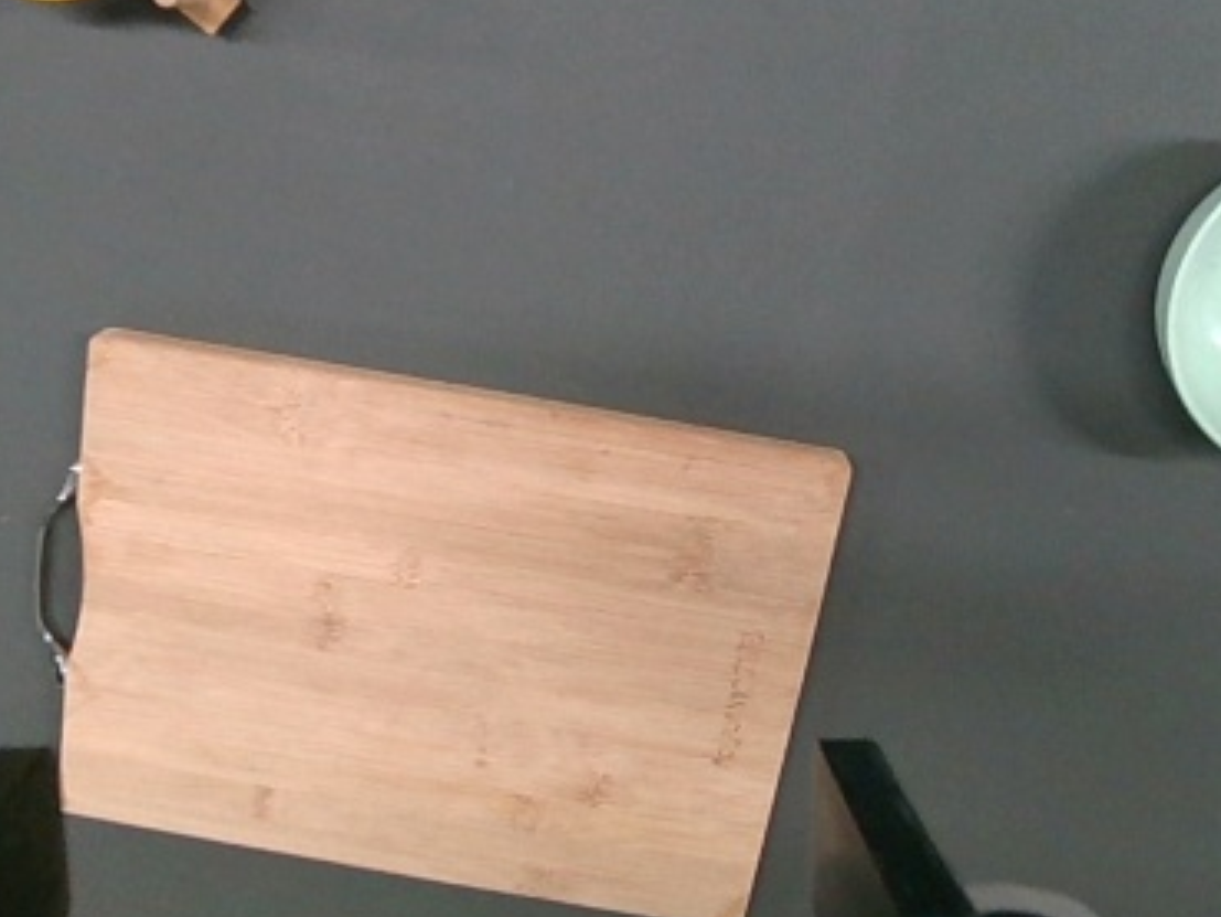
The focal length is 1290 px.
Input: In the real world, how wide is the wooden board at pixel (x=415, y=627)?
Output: I'd say 32.4 cm.
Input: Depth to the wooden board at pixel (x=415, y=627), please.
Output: 57.5 cm.
